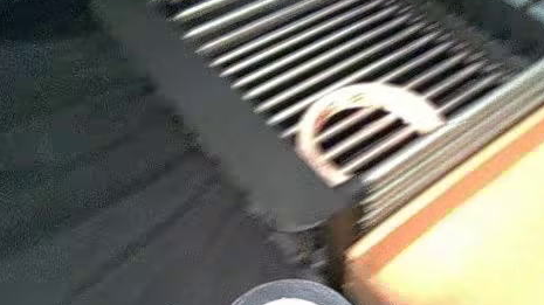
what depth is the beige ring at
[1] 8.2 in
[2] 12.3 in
[2] 12.3 in
